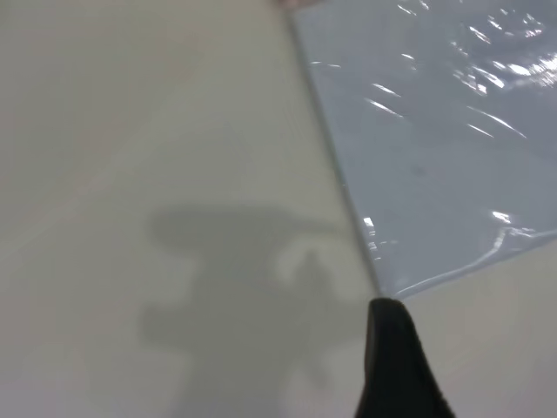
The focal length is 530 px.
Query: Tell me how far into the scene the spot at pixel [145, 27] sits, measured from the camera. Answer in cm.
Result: approximately 38.0 cm
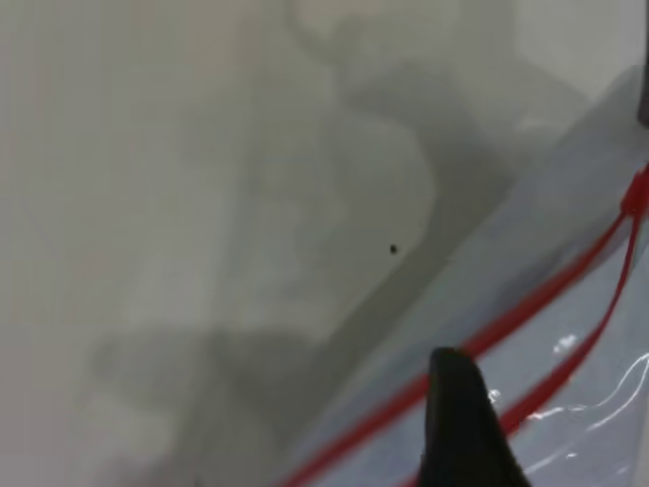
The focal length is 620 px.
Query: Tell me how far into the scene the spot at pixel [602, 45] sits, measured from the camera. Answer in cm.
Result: approximately 36.4 cm
